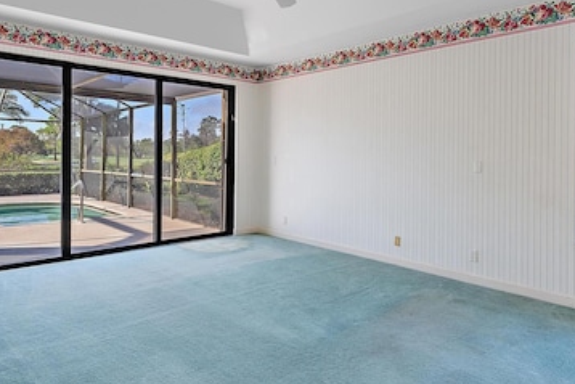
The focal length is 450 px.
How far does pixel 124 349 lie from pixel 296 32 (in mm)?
3690

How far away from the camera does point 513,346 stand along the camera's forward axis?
3017 millimetres

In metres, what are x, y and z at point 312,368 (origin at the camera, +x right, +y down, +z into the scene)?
(0.15, 1.03, 2.73)

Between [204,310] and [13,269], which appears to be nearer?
[204,310]

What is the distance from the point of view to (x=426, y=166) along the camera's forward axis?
476cm

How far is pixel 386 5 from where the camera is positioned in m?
4.14

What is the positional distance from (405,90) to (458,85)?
64 centimetres

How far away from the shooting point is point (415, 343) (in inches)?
121

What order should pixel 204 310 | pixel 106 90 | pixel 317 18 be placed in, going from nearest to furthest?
pixel 204 310, pixel 317 18, pixel 106 90

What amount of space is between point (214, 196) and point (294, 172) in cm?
127

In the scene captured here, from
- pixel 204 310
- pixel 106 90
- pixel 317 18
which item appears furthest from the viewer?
pixel 106 90

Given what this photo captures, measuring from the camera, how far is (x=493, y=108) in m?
4.16

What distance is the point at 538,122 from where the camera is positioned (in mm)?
3877

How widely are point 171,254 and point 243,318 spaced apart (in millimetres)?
2258

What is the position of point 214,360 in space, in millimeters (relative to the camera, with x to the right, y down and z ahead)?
(-438, 1011, 2833)

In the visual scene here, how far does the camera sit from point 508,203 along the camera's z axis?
13.6 feet

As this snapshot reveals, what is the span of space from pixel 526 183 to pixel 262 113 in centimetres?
399

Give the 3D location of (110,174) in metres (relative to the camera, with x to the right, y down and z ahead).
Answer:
(-2.27, -0.25, 5.85)

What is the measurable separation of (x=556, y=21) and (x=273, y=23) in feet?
9.44

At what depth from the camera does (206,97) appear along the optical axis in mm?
6438

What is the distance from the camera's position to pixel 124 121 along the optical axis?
5.77 m

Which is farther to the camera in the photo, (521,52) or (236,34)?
(236,34)
